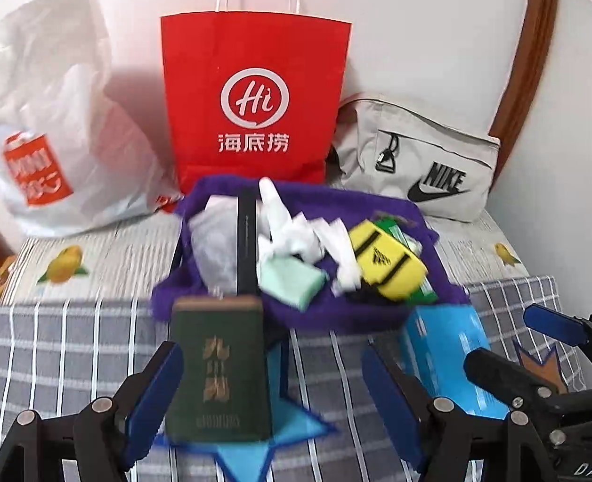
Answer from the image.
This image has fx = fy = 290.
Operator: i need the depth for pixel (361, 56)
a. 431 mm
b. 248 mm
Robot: a. 431 mm
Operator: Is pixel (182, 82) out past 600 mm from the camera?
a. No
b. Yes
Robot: a. No
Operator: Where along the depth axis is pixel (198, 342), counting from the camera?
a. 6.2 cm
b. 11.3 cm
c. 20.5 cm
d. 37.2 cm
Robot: c. 20.5 cm
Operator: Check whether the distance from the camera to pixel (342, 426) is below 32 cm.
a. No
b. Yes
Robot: b. Yes
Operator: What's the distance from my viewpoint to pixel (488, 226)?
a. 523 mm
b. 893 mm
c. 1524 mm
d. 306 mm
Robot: a. 523 mm
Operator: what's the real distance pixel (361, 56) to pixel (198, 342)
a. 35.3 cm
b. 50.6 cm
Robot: b. 50.6 cm
